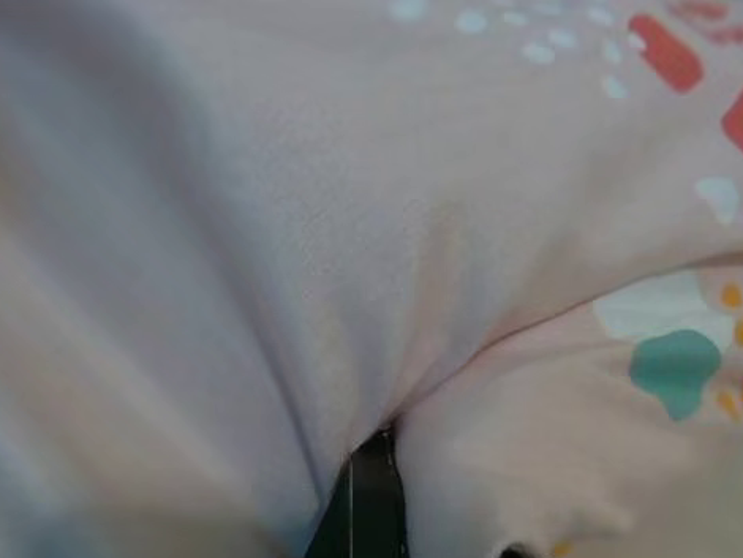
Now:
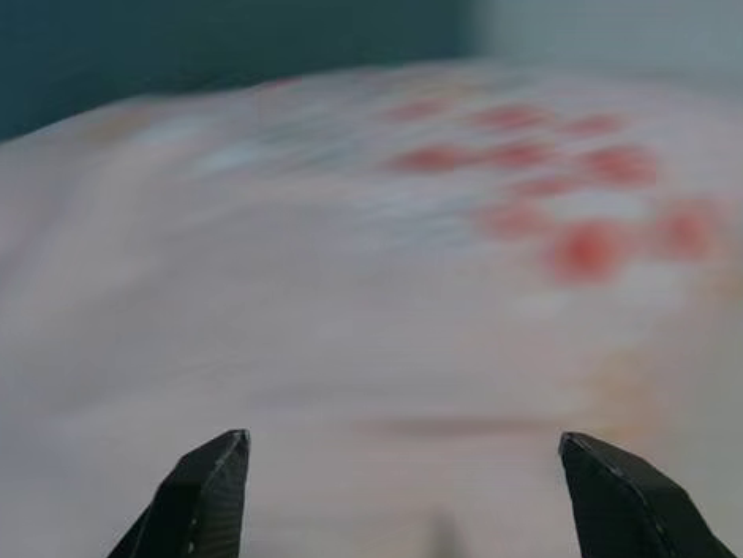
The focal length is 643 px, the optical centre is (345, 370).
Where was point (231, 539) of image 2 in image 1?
on the gripper
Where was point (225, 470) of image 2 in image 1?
on the gripper
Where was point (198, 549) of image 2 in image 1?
on the gripper
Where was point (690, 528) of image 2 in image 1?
on the gripper
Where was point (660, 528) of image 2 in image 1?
on the gripper
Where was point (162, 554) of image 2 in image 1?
on the gripper
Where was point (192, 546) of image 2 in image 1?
on the gripper
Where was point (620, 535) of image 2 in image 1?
on the gripper
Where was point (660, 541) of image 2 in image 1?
on the gripper
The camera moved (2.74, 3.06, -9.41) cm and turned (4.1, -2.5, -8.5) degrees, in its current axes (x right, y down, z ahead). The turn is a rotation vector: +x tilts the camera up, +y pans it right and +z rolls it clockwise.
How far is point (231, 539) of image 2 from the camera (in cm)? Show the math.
In image 1: it moves with the camera, so can't triangulate
Estimated depth ≈ 9.5 cm
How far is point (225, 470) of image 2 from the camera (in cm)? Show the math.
In image 1: it moves with the camera, so can't triangulate
Estimated depth ≈ 9.5 cm
